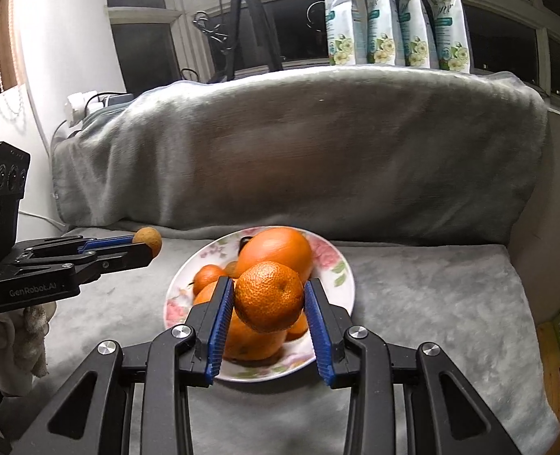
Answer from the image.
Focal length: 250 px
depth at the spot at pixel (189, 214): 34.2 cm.
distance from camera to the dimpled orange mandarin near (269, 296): 11.2 cm.
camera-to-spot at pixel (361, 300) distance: 22.5 cm.
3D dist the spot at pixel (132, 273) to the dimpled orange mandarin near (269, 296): 27.8 cm.
